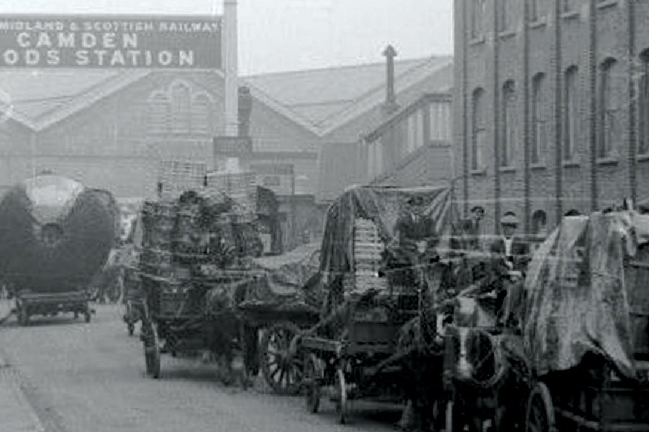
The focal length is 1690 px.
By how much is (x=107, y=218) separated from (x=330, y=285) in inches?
831

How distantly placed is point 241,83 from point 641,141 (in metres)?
41.5

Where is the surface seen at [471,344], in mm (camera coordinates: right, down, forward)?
(1228, 1071, 14117)

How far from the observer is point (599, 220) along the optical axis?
1141 cm

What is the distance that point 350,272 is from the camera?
19907 millimetres

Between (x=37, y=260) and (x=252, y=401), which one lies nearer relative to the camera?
(x=252, y=401)

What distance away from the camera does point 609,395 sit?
1085 cm

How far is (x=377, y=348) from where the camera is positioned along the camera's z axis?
61.2 ft

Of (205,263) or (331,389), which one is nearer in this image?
(331,389)

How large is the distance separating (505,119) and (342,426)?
2346 centimetres

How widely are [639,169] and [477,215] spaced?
50.4ft

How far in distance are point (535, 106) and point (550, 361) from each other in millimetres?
27993

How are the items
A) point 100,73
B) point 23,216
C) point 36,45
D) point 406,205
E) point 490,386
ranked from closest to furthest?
point 490,386 → point 406,205 → point 23,216 → point 36,45 → point 100,73

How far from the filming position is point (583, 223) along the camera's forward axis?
11.7 meters

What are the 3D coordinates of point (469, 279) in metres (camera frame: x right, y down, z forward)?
(1.44, 0.63, 16.80)

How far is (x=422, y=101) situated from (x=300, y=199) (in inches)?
399

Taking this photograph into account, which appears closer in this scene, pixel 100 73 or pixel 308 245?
pixel 308 245

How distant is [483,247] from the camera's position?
1997cm

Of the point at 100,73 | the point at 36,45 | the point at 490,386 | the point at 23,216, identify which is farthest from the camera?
the point at 100,73

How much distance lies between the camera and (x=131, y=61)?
55.1m

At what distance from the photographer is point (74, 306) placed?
4120cm

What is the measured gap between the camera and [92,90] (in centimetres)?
7200

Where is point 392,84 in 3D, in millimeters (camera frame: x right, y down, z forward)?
(2659, -5155, 66543)
